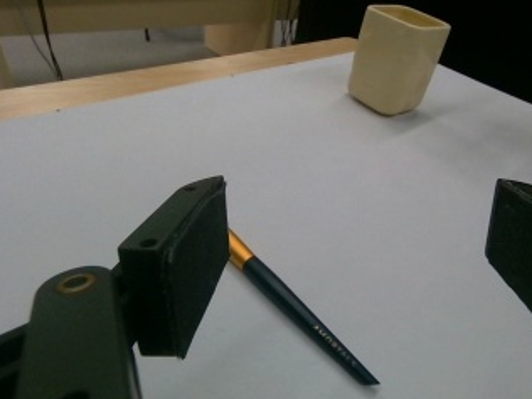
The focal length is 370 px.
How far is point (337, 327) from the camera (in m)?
0.22
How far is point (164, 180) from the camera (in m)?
0.29
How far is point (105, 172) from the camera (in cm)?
28.8
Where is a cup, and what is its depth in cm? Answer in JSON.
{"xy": [401, 34], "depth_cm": 39.8}
